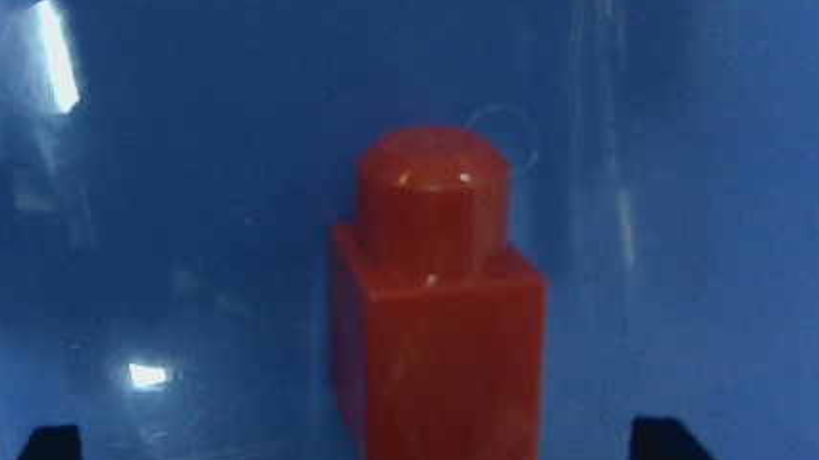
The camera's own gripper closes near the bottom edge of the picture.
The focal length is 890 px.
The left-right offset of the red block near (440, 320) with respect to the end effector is 1.4 centimetres to the right.
